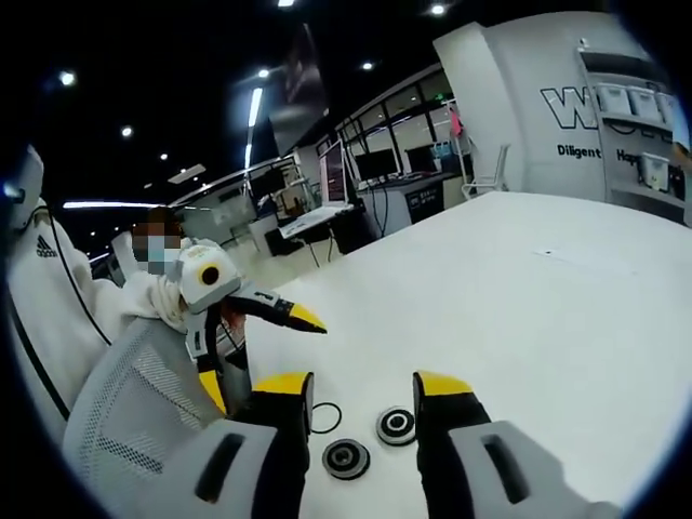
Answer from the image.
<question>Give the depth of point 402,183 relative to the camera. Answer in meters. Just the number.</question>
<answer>2.189</answer>
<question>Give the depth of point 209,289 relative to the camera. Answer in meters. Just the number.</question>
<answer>0.220</answer>
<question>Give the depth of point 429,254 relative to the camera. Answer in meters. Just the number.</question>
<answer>0.526</answer>
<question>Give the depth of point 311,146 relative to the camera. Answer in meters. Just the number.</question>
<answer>4.699</answer>
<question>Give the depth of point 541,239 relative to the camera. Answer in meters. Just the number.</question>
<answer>0.419</answer>
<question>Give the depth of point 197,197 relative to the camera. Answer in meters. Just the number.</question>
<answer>4.310</answer>
